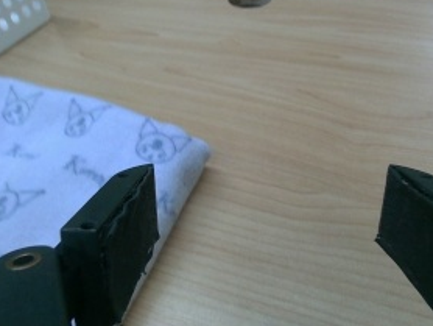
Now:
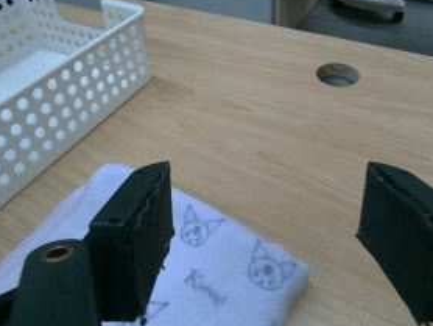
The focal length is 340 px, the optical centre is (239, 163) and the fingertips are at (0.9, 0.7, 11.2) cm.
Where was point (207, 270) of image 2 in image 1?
[91, 155]
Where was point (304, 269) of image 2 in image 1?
[201, 144]
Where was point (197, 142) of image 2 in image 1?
[99, 67]
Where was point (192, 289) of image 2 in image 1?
[73, 174]
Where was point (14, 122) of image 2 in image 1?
out of view
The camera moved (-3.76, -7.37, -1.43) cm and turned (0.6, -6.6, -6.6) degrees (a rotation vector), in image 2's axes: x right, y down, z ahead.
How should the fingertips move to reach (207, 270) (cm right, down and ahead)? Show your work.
Same point in image 1: (91, 155)
Lens distortion: small
Without the rotation = (91, 155) rotated by (-0.6, 6.6, 6.6) degrees = (137, 145)
Parallax in y = 145 - 270 = -125 px
Pixels from centre = 145 - 163 = -18 px
Depth = (focal length * move down - pixels from centre * move ahead) / parallax = (340 * (-7.37) - (-18) * (-1.43)) / (-125) = (-2505.8 - 25.74) / (-125) = -2531.54 / (-125) = 20.3 cm
Right of the camera = (x - centre x) * depth / focal length = (207 - 239) * 20.3 / 340 = -1.9 cm
Down from the camera = (y - centre y) * depth / focal length = (270 - 163) * 20.3 / 340 = 6.4 cm
From the fingertips = (right, down, depth) - fingertips = (-1.9, 6.4, 20.3) - (0.9, 0.7, 11.2) = (-2.8, 5.7, 9.1) cm
Would the fingertips close on that exact spot? no
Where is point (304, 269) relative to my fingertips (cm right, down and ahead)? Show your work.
Same point in image 1: (201, 144)
Lens distortion: small
Without the rotation = (201, 144) rotated by (-0.6, 6.6, 6.6) degrees = (242, 146)
Parallax in y = 146 - 269 = -123 px
Pixels from centre = 146 - 163 = -17 px
Depth = (focal length * move down - pixels from centre * move ahead) / parallax = (340 * (-7.37) - (-17) * (-1.43)) / (-123) = (-2505.8 - 24.31) / (-123) = -2530.11 / (-123) = 20.6 cm
Right of the camera = (x - centre x) * depth / focal length = (304 - 239) * 20.6 / 340 = 3.9 cm
Down from the camera = (y - centre y) * depth / focal length = (269 - 163) * 20.6 / 340 = 6.4 cm
From the fingertips = (right, down, depth) - fingertips = (3.9, 6.4, 20.6) - (0.9, 0.7, 11.2) = (3.0, 5.7, 9.4) cm
Would the fingertips close on that exact spot? no
